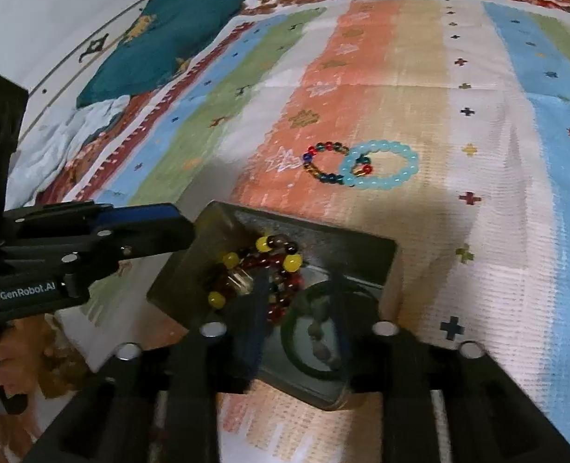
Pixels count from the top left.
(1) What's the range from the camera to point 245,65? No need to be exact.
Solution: The camera is 492 mm from point 245,65.
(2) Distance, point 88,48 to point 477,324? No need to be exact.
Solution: Around 1169 mm.
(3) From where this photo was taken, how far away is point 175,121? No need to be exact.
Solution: Roughly 462 mm from the viewpoint.
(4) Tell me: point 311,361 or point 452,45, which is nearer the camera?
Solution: Point 311,361 sits closer.
